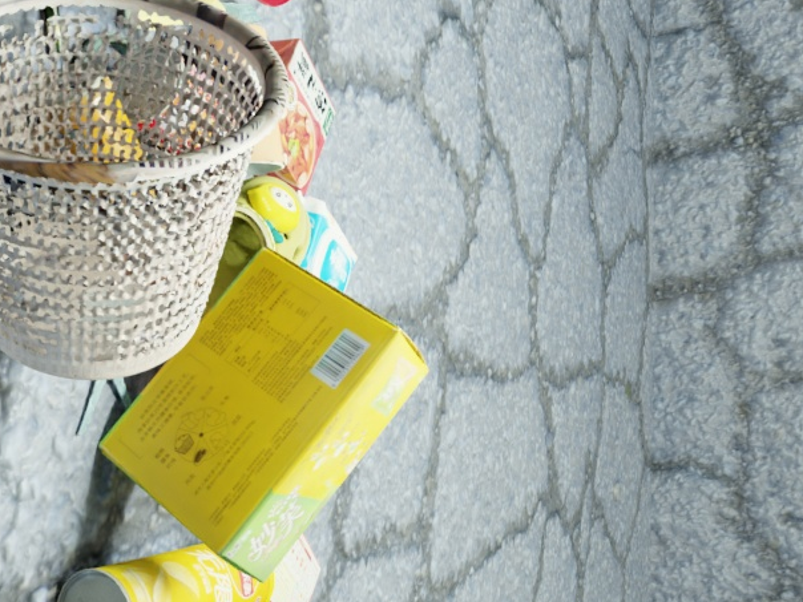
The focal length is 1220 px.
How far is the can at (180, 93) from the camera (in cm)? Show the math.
Opposite edges: (120, 102), (235, 103)
Real span ≈ 8.9 cm
Apparent span = √((235 − 120)² + (103 − 102)²) = 115 px
Distance = focal length × real span ÷ apparent span = 1220 × 8.9 ÷ 115 = 94.4 cm
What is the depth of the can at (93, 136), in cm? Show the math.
Opposite edges: (93, 75), (93, 185)
Real span ≈ 8.1 cm
Apparent span = 185 − 75 = 110 px
Distance = focal length × real span ÷ apparent span = 1220 × 8.1 ÷ 110 = 89.8 cm
